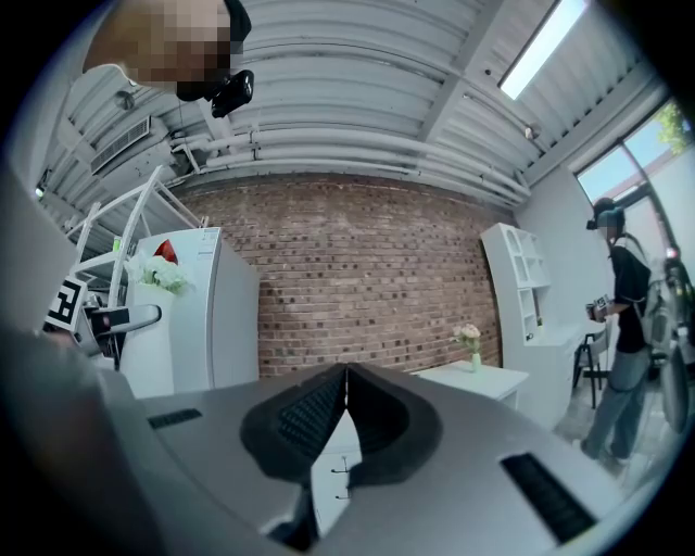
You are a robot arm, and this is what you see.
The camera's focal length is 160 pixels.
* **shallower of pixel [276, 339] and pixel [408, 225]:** pixel [276, 339]
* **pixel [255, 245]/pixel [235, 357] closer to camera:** pixel [235, 357]
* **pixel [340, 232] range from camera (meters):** 1.29
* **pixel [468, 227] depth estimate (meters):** 1.57
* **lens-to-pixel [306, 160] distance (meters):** 1.23
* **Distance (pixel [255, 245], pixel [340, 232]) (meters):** 0.67
